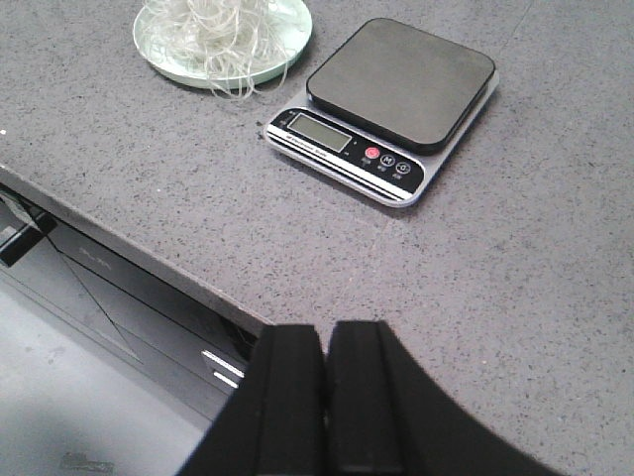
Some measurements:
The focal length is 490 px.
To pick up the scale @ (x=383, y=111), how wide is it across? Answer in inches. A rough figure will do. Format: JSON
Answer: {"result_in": 6}
